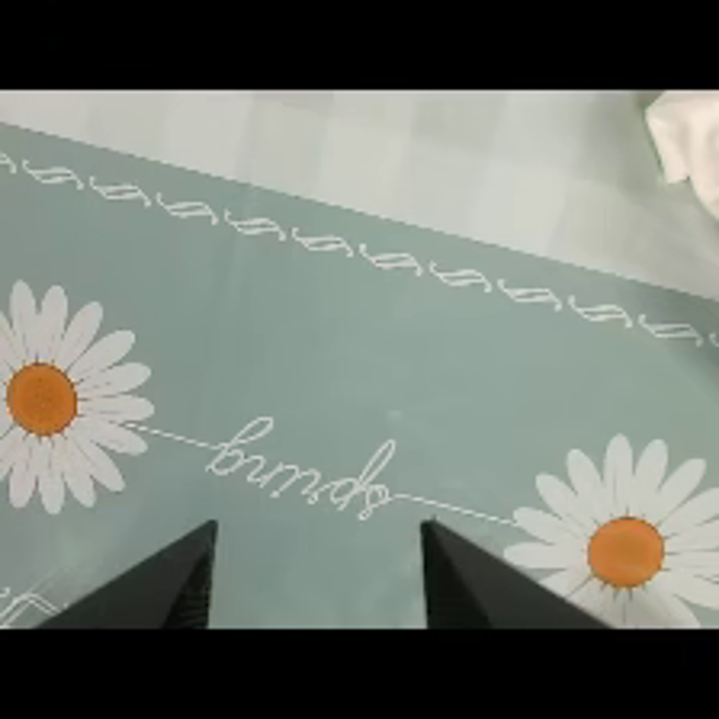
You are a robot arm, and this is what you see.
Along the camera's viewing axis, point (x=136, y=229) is 38.0 centimetres out.
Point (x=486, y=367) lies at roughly 38.1 centimetres from the camera.
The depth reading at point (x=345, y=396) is 39.1 centimetres.
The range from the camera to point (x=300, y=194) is 36.9 centimetres.
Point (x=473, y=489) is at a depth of 39.6 centimetres.
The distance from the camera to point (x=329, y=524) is 40.6 centimetres.
